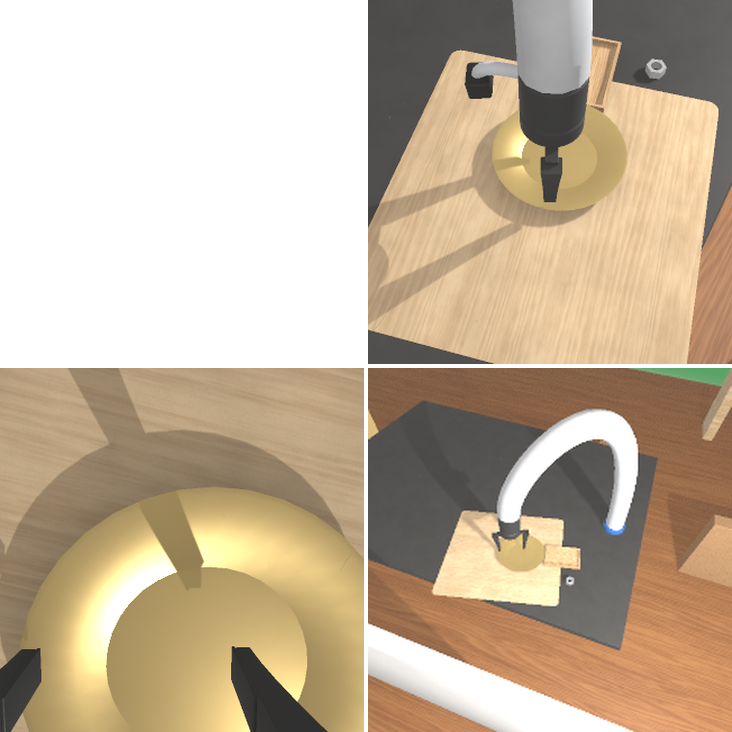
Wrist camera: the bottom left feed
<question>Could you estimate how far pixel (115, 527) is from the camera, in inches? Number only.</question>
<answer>5.8</answer>
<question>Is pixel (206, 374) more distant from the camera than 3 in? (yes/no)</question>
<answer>Yes</answer>
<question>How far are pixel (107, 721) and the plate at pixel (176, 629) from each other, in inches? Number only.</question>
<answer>2.3</answer>
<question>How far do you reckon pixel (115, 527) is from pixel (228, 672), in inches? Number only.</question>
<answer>3.7</answer>
